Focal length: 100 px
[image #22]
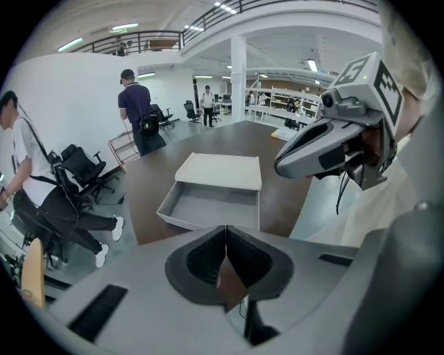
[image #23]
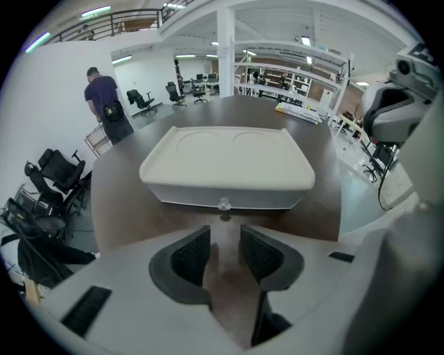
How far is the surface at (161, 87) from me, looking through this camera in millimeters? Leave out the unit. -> 3495
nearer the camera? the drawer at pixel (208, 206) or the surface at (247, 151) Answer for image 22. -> drawer at pixel (208, 206)
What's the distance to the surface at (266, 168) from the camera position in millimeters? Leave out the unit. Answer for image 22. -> 447
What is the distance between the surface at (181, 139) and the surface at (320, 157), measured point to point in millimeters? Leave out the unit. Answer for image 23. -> 413
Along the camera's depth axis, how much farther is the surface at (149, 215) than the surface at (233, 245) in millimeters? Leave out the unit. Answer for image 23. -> 30
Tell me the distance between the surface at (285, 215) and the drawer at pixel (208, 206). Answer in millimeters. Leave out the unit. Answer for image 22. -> 234
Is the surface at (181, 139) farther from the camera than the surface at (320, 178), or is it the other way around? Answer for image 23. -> surface at (320, 178)
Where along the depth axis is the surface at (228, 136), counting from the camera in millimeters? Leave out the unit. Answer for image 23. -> 186
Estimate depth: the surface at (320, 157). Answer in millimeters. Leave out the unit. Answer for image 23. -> 273
